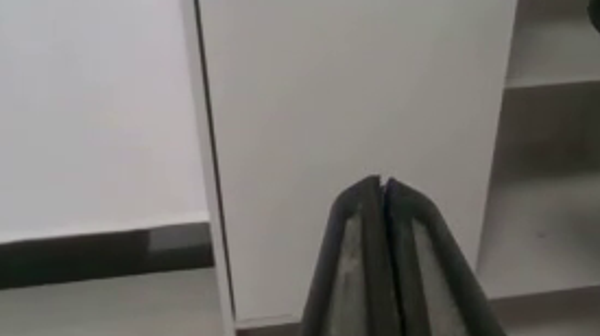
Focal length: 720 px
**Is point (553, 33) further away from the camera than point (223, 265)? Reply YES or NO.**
YES

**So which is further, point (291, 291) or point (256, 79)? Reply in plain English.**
Point (291, 291) sits farther back.

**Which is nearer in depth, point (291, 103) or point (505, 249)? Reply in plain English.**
Point (291, 103) is nearer.

